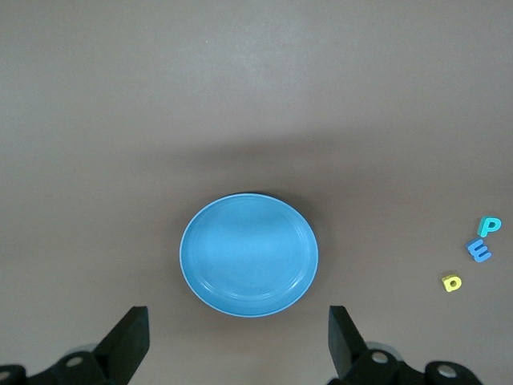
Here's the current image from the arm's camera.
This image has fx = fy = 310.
Query: how far r the fingers from the blue plate at pixel (248, 255)
Result: approximately 29.9 cm
